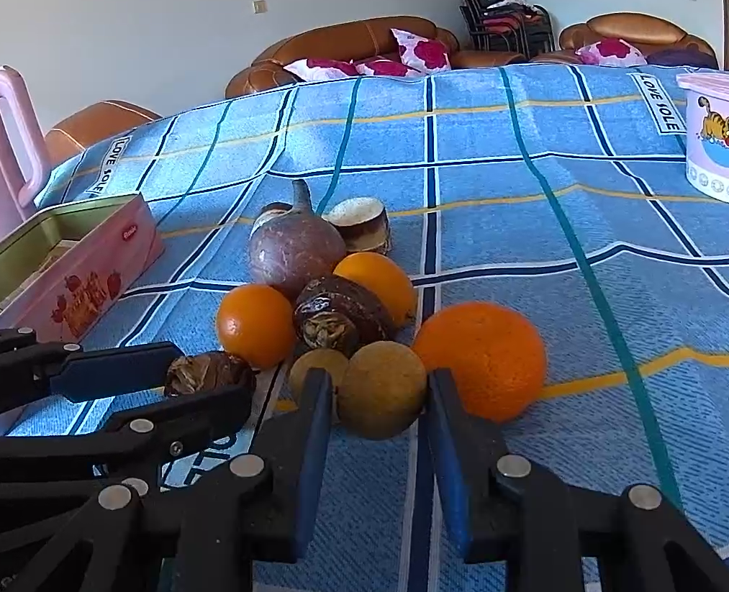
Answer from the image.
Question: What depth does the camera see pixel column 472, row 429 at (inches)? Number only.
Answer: 3.5

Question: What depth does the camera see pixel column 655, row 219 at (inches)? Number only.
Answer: 8.9

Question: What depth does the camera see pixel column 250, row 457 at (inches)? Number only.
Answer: 3.1

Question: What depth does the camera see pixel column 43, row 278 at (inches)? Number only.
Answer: 8.0

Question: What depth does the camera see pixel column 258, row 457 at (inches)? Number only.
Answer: 3.1

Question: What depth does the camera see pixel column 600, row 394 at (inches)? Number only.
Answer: 5.5

